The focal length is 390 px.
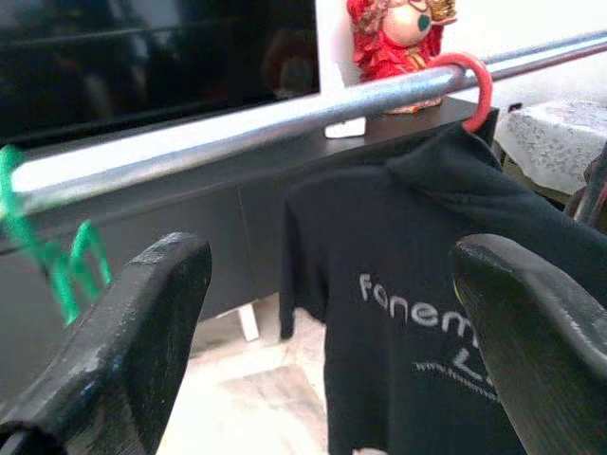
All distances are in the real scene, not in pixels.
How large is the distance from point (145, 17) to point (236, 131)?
2.608ft

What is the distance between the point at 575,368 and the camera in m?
0.060

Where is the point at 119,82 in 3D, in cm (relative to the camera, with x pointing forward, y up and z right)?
(85.8, 32.4, -42.2)

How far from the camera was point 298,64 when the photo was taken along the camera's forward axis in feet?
3.307

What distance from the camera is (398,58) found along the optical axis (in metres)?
1.055

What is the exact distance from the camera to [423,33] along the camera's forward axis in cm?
104.2

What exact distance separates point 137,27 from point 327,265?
73.4 centimetres

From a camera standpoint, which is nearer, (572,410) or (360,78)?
(572,410)

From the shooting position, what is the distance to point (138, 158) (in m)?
0.193

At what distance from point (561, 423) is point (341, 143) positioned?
917 millimetres

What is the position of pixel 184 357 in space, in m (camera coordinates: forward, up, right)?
(0.082, -0.028, -0.026)

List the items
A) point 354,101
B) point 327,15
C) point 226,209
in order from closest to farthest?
point 354,101 → point 226,209 → point 327,15

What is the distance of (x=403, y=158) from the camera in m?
0.332

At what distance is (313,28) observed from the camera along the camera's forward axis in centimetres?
98.4

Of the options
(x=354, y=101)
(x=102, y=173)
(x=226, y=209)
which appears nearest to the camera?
(x=102, y=173)

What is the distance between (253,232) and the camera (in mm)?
866

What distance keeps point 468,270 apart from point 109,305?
78mm

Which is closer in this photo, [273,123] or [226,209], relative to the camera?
[273,123]

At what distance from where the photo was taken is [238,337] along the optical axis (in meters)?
1.134

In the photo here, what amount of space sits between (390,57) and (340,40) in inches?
7.53

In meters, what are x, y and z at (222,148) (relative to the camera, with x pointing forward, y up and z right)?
(0.217, 0.045, -0.048)

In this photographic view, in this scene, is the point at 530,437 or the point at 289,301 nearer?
the point at 530,437

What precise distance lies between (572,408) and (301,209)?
0.359 m
